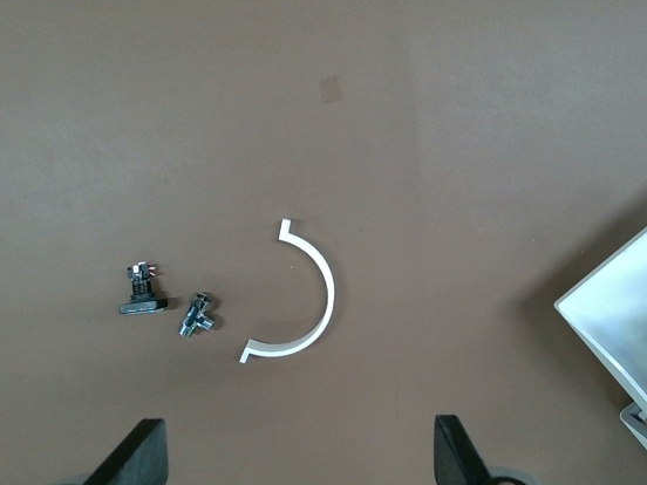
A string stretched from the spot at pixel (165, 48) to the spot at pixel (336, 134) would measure two hundred thirty-three millimetres.
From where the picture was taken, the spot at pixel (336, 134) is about five hundred sixty-three millimetres away.
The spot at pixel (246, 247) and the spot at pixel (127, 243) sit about one hundred fifty-seven millimetres from each other.
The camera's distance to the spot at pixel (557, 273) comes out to five hundred seventy-one millimetres.
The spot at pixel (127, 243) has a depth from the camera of five hundred ninety-five millimetres.
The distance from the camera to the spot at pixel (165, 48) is five hundred sixty millimetres.
